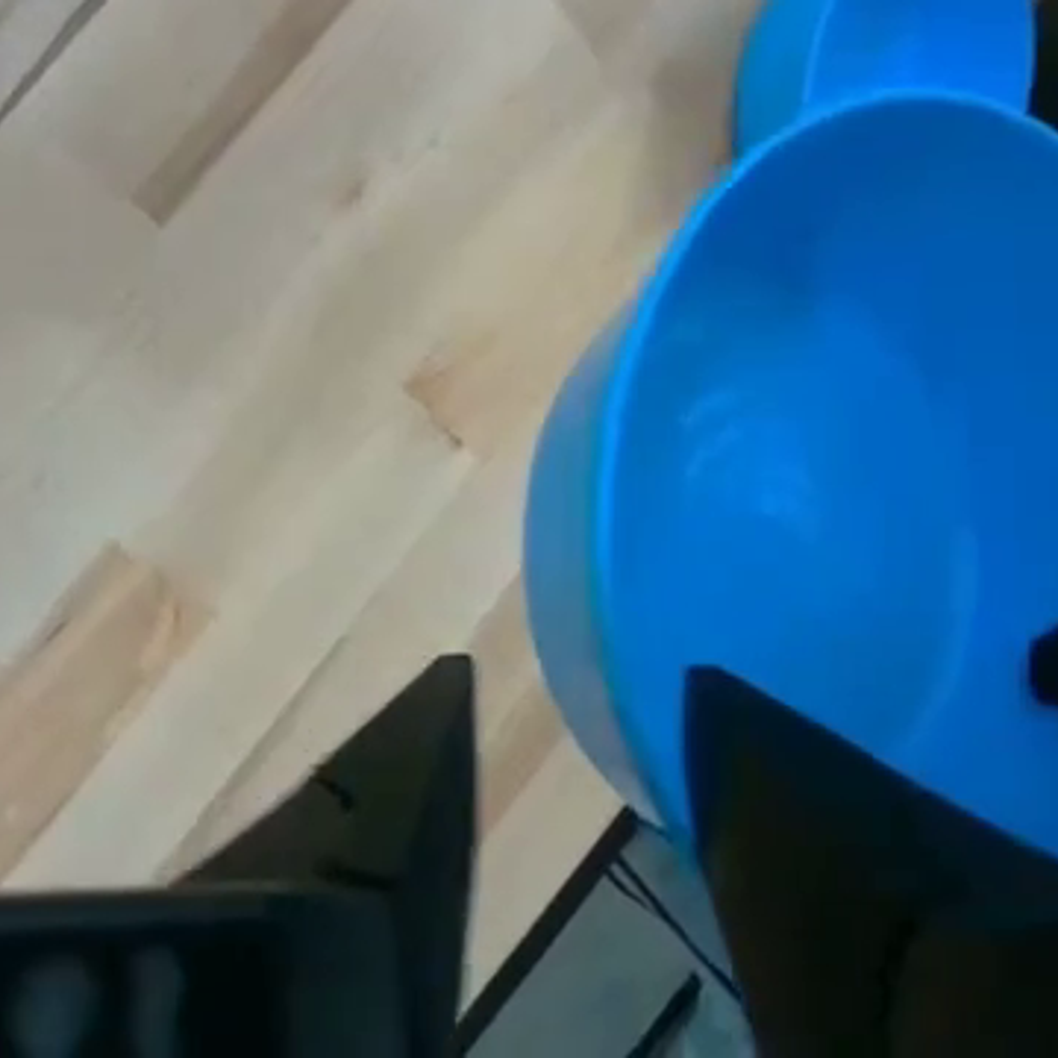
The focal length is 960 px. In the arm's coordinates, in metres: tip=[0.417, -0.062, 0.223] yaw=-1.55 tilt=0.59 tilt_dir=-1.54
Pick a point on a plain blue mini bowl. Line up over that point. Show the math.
Plain blue mini bowl: pixel (833, 48)
Going straight down, the gripper lands at: (136, 404)
Offset right in the picture ≈ 0.261 m
Offset up in the picture ≈ 0.109 m
Picture right, in the arm's axes = (cos(yaw), sin(yaw)) = (cos(-1.55), sin(-1.55)) = (0.021, -1.000)
Picture up, in the arm's axes = (-sin(yaw), cos(yaw)) = (1.000, 0.021)
Move = offset right × picture right + offset up × picture up = 0.261 × (0.021, -1.000) + 0.109 × (1.000, 0.021) = (0.114, -0.259) m
Target = tip + move = (0.417, -0.062) + (0.114, -0.259) = (0.531, -0.321) m
Length of the move = √(0.114² + (-0.259)²) = 0.283 m
Lined up before moving (within 0.02 m)? 0.283 ≥ 0.02, so no
